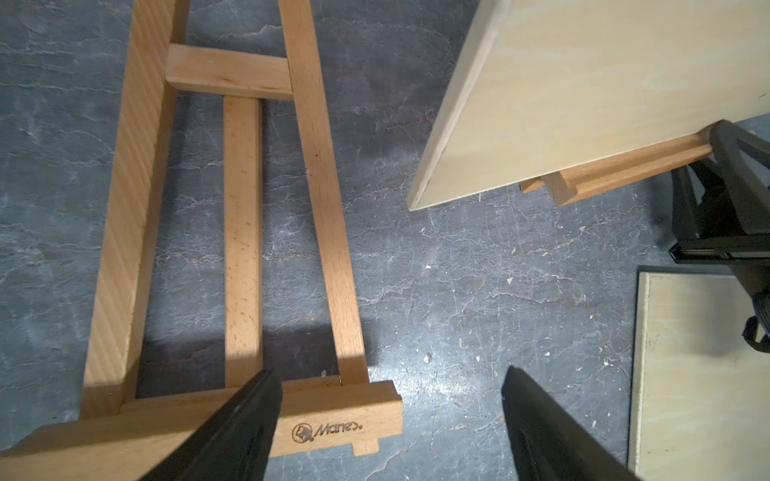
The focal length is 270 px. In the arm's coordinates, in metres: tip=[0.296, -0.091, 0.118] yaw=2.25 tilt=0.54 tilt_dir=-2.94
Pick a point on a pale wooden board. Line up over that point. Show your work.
Pale wooden board: pixel (605, 77)
Spot straight below the gripper: (355, 318)
Error right in the picture: about 0.089 m
Error up in the picture: about 0.110 m
Picture right, in the arm's axes = (cos(yaw), sin(yaw)) = (cos(2.25), sin(2.25)) = (-0.628, 0.778)
Picture up, in the arm's axes = (-sin(yaw), cos(yaw)) = (-0.778, -0.628)
Move = error right * picture right + error up * picture up = 0.089 * (-0.628, 0.778) + 0.110 * (-0.778, -0.628) = (-0.141, 0.000) m
Target = tip + move = (0.296, -0.091) + (-0.141, 0.000) = (0.155, -0.091) m
Length of the move = sqrt((-0.141)^2 + 0.000^2) = 0.141 m
Already lined up (within 0.02 m)? 0.141 >= 0.02, so no
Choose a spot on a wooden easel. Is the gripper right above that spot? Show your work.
Wooden easel: pixel (126, 431)
Spot straight below the gripper: (355, 318)
Error right in the picture: about -0.116 m
Error up in the picture: about -0.042 m
Picture right, in the arm's axes = (cos(yaw), sin(yaw)) = (cos(2.25), sin(2.25)) = (-0.628, 0.778)
Picture up, in the arm's axes = (-sin(yaw), cos(yaw)) = (-0.778, -0.628)
Move = error right * picture right + error up * picture up = -0.116 * (-0.628, 0.778) + (-0.042) * (-0.778, -0.628) = (0.106, -0.064) m
Target = tip + move = (0.296, -0.091) + (0.106, -0.064) = (0.402, -0.155) m
Length of the move = sqrt(0.106^2 + (-0.064)^2) = 0.124 m
Lined up (within 0.02 m)? 0.124 >= 0.02, so no
